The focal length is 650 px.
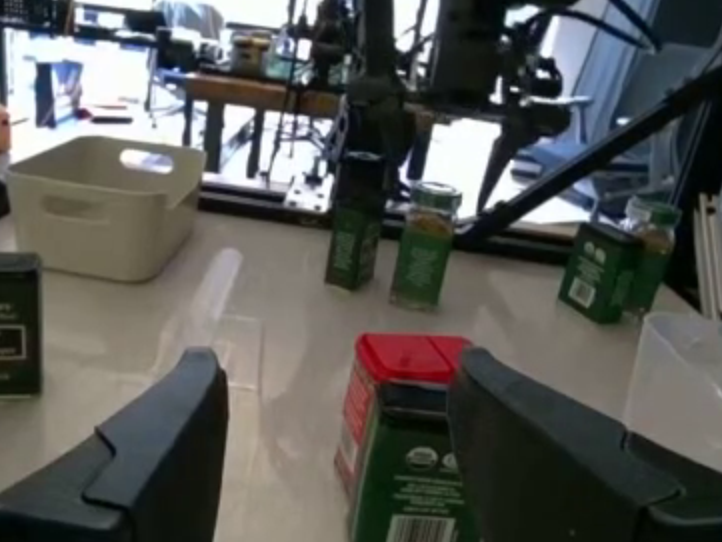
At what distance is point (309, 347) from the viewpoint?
0.56 metres

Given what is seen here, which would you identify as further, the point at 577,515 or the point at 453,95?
the point at 453,95

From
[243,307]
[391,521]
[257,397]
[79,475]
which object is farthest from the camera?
[243,307]

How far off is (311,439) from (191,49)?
2.28m

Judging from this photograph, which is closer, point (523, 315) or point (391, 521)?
point (391, 521)

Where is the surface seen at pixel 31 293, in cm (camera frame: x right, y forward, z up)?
(-20.5, 37.8, -1.4)

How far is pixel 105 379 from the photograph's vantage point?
1.495 ft

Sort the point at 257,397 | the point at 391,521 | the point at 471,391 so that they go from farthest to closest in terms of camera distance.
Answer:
the point at 257,397 > the point at 391,521 > the point at 471,391

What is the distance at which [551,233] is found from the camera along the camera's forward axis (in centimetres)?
92.8

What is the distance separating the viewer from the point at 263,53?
2.30 m

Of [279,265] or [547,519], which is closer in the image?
[547,519]

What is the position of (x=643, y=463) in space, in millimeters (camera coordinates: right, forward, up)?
(29, 71, -20)

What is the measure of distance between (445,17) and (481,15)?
0.03m

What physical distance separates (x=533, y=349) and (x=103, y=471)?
0.61m

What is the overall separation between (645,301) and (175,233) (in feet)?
1.69

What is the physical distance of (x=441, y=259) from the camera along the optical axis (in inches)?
26.64

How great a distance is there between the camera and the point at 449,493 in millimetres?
320

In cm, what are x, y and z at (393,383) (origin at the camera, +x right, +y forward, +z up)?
(1.4, 31.3, -5.3)

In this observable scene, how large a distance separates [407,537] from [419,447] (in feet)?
0.19

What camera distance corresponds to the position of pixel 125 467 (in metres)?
0.06

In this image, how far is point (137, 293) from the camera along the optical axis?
59.6 cm

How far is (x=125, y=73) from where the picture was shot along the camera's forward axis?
3310 millimetres

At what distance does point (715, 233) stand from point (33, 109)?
3.55 metres
